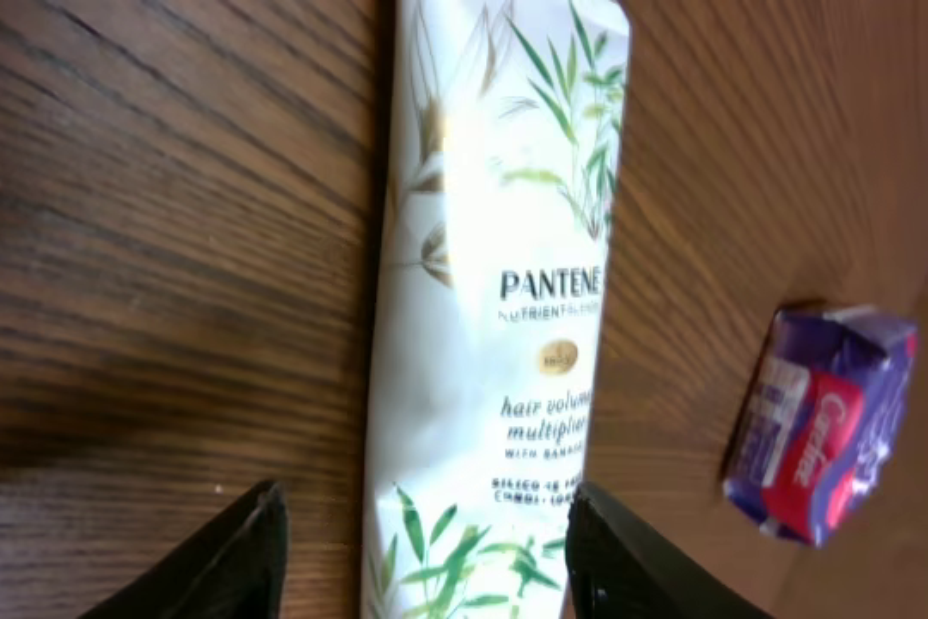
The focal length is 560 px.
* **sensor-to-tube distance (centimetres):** 10.6
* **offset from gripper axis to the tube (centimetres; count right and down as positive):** [1.6, -6.9]
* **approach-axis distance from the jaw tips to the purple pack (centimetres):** 19.5
